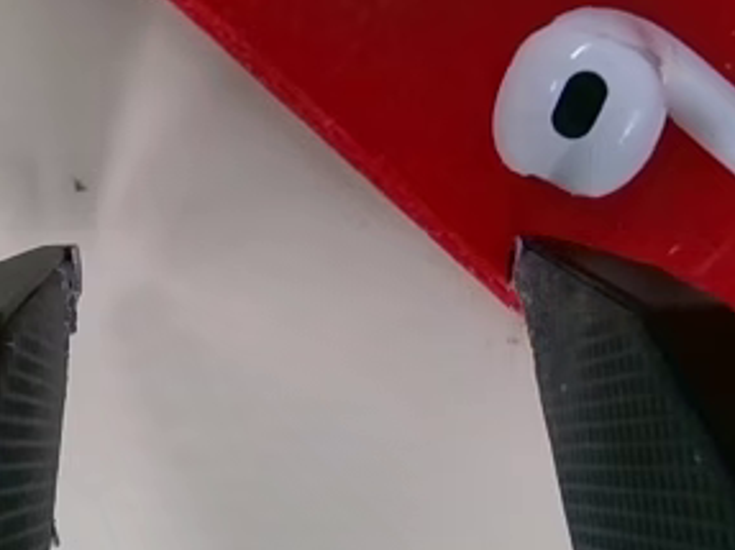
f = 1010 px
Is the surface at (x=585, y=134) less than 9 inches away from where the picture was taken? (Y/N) Y.
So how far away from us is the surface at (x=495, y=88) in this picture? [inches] About 4.3 inches.
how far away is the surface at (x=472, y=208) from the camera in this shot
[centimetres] About 11.1 centimetres.
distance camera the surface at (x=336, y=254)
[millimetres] About 113 millimetres.
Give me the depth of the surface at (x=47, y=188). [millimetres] About 108 millimetres.
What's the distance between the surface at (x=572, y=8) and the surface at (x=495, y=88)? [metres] About 0.012 metres.
